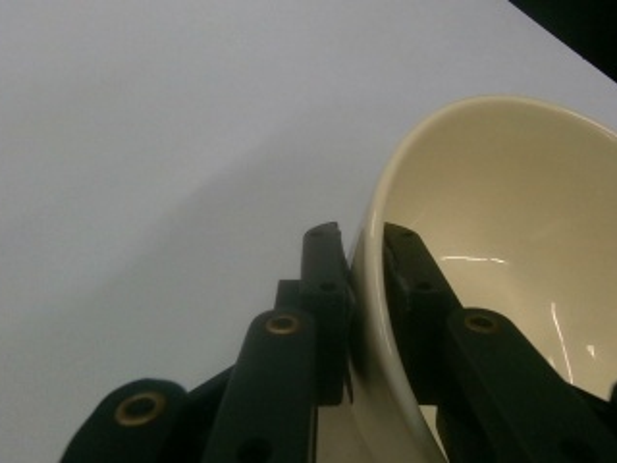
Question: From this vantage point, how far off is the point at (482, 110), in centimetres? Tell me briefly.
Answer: In camera coordinates, the point at (482, 110) has a depth of 10.3 cm.

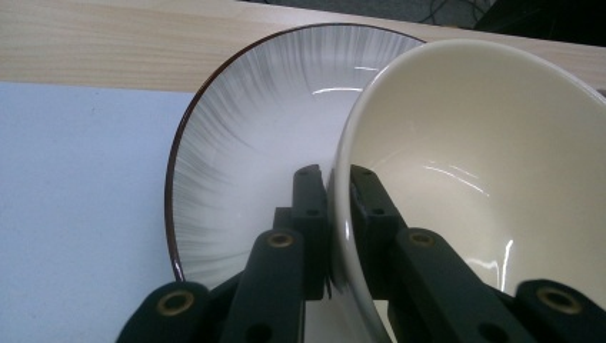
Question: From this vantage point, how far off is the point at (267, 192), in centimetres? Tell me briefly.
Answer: In camera coordinates, the point at (267, 192) has a depth of 13.7 cm.

